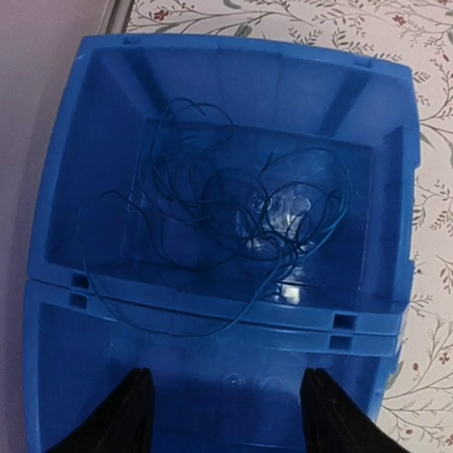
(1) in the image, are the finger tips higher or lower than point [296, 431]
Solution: higher
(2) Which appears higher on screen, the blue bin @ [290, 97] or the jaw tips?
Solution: the blue bin @ [290, 97]
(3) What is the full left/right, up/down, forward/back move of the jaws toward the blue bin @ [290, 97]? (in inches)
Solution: right 1.7; up 2.9; forward 6.4
